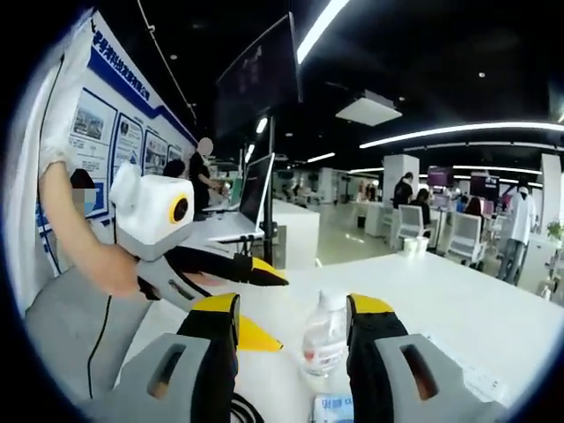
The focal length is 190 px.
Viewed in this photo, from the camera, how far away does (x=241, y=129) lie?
63.7cm

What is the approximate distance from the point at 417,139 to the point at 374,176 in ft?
5.967

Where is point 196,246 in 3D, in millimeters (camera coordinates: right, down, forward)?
(-100, 34, 179)

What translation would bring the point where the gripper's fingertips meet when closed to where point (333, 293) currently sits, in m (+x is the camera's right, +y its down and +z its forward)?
(0.037, 0.033, 0.067)

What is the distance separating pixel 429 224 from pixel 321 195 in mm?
3223

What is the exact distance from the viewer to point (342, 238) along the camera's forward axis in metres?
3.943

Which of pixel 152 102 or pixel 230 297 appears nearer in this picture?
pixel 230 297

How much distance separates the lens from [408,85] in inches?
74.04

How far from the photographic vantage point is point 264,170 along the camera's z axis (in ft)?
1.885

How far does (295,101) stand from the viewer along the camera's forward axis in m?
0.403

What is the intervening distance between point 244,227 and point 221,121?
50.4cm

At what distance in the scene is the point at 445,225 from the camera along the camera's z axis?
258.2cm

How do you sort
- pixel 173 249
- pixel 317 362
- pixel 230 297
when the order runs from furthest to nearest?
pixel 317 362, pixel 173 249, pixel 230 297

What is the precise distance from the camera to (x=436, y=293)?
412mm

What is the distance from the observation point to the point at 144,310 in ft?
1.010

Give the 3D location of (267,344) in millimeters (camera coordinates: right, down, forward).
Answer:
(-17, 96, 113)

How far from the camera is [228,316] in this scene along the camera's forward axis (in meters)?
0.076

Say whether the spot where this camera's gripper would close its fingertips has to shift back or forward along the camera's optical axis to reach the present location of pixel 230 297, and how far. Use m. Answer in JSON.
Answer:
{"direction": "back", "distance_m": 0.031}

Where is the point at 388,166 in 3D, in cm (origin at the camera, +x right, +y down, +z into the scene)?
(293.2, -144.4, 494.6)

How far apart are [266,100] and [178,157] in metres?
3.841

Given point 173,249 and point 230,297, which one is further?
point 173,249

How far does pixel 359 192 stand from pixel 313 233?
3687mm

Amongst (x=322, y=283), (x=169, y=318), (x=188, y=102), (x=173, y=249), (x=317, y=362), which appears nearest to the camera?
(x=173, y=249)

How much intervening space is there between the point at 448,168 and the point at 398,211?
4.194ft

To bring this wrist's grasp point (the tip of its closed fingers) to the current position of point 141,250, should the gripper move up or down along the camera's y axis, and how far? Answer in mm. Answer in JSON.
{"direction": "up", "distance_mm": 26}

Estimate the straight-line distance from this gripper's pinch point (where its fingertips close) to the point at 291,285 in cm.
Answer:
43.9

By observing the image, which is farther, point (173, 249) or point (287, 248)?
point (287, 248)
